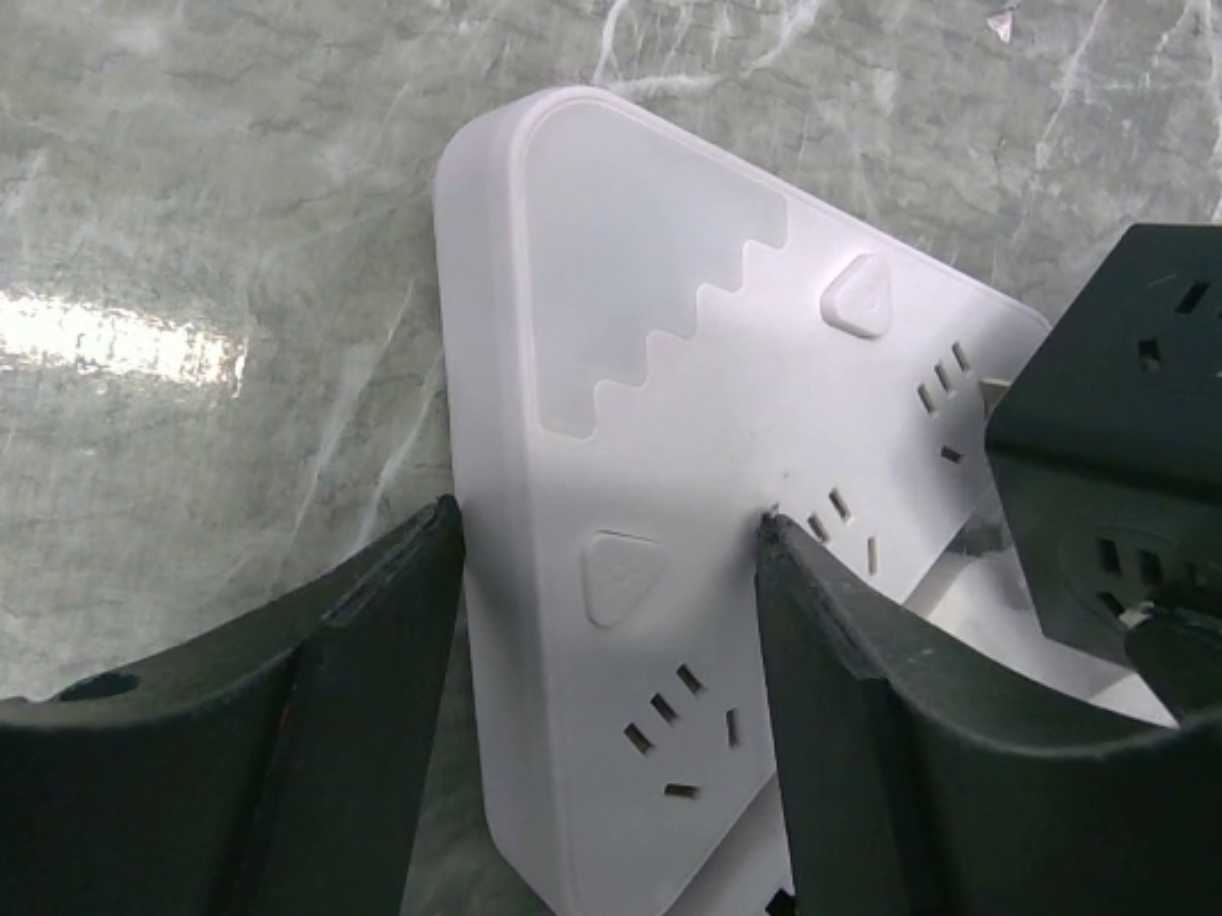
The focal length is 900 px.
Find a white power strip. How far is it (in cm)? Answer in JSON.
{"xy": [688, 350], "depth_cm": 14.2}
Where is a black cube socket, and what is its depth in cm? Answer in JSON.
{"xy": [1182, 446], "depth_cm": 12.3}
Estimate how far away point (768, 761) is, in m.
0.16
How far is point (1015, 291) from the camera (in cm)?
23.1
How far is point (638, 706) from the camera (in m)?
0.14
